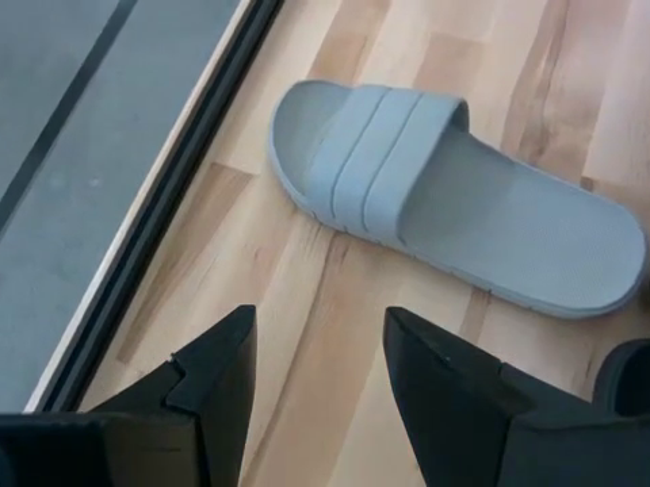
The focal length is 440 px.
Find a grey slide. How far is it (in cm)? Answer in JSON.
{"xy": [454, 203], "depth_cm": 28.7}
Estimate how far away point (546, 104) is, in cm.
32.0
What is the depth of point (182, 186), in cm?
35.7
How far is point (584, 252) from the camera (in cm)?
25.7
